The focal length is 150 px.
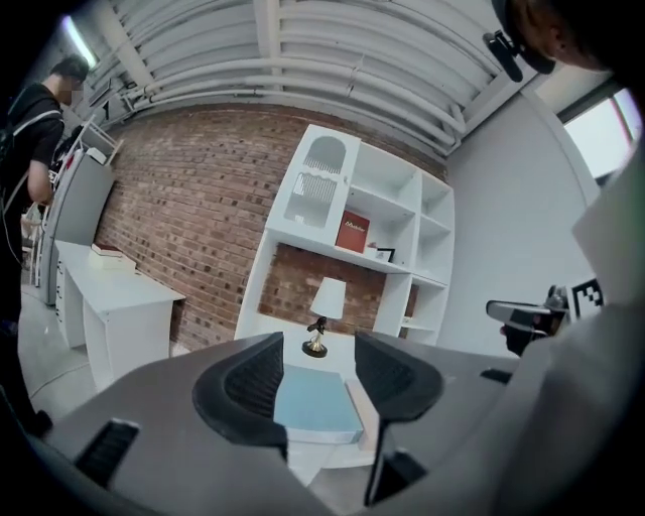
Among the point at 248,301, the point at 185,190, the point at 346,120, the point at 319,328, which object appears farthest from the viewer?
the point at 346,120

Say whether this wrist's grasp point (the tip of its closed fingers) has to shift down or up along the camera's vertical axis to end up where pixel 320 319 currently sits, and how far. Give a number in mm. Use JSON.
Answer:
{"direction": "down", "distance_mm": 252}

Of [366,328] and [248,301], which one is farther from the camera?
[366,328]

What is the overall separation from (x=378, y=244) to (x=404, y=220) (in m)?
0.22

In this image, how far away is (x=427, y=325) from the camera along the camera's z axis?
74.6 cm

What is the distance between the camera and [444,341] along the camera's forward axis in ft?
2.79

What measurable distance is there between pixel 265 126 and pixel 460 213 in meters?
1.82

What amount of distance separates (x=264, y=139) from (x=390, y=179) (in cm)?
103.0

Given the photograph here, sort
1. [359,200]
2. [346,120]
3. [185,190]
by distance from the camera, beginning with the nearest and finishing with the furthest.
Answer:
[359,200]
[185,190]
[346,120]

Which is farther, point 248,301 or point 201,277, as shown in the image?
point 201,277

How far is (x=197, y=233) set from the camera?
2.875 feet

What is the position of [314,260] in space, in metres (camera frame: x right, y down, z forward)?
(-0.038, 0.018, 0.946)

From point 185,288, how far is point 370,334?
47.71 inches

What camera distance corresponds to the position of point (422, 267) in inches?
37.09

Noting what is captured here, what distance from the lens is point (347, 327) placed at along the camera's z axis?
925 mm

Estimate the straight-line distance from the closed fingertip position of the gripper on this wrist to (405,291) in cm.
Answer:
71.4

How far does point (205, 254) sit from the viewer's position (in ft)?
2.85

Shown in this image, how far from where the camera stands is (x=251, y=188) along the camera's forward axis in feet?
3.13

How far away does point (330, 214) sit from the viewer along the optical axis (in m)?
0.65

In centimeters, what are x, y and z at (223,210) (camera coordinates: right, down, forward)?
(-66.9, -32.6, 91.6)

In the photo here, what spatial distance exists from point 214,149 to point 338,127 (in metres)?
1.08

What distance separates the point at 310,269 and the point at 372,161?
78.3cm

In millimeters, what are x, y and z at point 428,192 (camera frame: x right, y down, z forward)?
(769, -463, 908)

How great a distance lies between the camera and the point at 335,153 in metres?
0.70

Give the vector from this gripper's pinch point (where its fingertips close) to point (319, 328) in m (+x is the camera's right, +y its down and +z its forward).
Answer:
(-0.013, 0.294, 0.601)

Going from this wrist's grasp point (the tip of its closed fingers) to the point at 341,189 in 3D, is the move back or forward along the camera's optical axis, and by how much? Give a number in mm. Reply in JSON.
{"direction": "forward", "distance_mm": 555}

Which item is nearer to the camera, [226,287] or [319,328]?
[319,328]
